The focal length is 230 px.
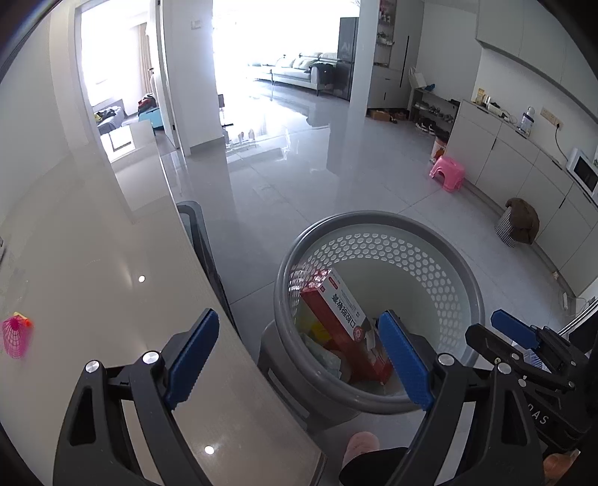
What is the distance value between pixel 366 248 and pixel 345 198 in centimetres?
123.0

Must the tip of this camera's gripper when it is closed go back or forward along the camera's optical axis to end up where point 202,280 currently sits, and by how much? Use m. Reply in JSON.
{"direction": "forward", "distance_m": 0.075}

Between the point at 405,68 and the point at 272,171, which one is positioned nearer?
the point at 272,171

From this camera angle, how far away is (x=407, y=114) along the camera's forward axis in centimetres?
305.7

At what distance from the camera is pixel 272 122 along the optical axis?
8.110 feet

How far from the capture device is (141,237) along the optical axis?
240mm

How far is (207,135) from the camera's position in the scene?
190.0 centimetres

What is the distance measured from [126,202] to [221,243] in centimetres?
91.5

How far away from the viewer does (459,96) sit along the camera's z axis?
218.2cm

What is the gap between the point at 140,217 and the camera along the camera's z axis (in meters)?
0.263

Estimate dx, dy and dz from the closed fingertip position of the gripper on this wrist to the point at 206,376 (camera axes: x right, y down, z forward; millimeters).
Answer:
(-73, 64, 19)

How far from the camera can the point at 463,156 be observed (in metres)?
1.590

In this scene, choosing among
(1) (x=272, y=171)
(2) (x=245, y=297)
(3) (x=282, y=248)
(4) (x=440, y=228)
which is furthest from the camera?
(1) (x=272, y=171)

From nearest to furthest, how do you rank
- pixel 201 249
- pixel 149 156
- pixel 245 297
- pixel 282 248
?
pixel 149 156
pixel 201 249
pixel 245 297
pixel 282 248

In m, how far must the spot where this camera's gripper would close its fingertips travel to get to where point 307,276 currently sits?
0.142

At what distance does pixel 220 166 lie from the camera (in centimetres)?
173.7

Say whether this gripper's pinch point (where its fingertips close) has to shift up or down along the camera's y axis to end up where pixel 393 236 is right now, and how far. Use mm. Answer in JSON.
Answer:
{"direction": "up", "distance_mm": 55}

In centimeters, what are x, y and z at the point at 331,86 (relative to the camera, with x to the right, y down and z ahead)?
(59.4, -308.4, 347.9)

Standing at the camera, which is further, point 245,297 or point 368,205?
point 368,205

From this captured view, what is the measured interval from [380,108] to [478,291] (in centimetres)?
358.9

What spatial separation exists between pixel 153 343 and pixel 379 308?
340 millimetres

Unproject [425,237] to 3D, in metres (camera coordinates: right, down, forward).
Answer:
(0.169, -0.017, 0.276)

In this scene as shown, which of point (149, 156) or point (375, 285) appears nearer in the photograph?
point (375, 285)

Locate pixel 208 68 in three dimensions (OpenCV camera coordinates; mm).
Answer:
(-789, -1577, 1405)

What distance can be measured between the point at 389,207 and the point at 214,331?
1.519 meters

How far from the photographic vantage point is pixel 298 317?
284mm

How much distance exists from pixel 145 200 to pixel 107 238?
0.279 ft
